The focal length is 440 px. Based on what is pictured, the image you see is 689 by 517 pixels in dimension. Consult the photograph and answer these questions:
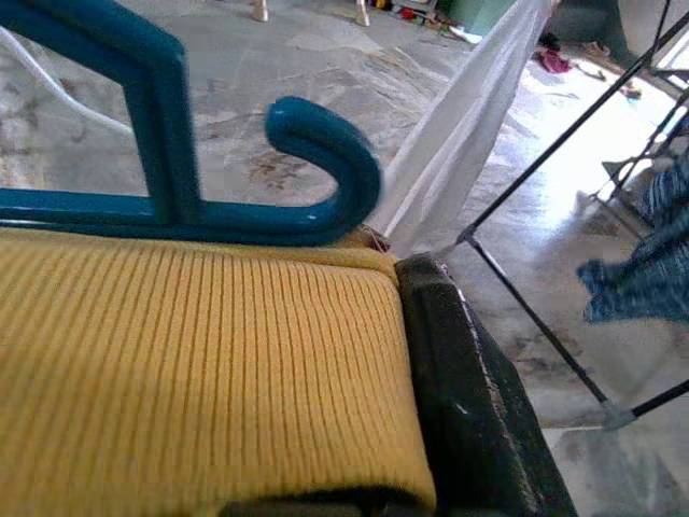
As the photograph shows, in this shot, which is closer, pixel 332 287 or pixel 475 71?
pixel 332 287

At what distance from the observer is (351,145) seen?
68 mm

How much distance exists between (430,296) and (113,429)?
0.051 m

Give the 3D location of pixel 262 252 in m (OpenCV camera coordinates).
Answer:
(-0.013, 0.000, 0.071)

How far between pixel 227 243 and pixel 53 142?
3.969 feet

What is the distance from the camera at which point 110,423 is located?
0.061m

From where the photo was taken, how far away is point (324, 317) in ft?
0.204

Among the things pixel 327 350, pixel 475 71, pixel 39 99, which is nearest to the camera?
pixel 327 350

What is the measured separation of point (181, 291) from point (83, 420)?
0.022m

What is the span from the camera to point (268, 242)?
7.6 cm

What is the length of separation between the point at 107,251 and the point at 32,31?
0.109 feet

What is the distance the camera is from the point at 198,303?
0.060 meters

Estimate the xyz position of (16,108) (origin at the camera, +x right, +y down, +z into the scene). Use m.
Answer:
(-0.809, -0.365, 1.080)

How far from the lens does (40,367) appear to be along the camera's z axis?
62 mm

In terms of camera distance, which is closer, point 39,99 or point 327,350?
point 327,350

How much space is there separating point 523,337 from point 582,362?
0.166 meters

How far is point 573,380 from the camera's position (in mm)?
1002

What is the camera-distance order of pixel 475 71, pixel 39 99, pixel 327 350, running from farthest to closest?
1. pixel 39 99
2. pixel 475 71
3. pixel 327 350

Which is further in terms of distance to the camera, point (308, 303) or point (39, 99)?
point (39, 99)

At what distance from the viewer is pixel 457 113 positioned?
67.1cm

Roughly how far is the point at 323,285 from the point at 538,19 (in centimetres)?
66.7

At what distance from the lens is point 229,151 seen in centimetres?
117.5

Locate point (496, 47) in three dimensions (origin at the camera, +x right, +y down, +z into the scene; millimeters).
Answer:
(215, -290, 606)
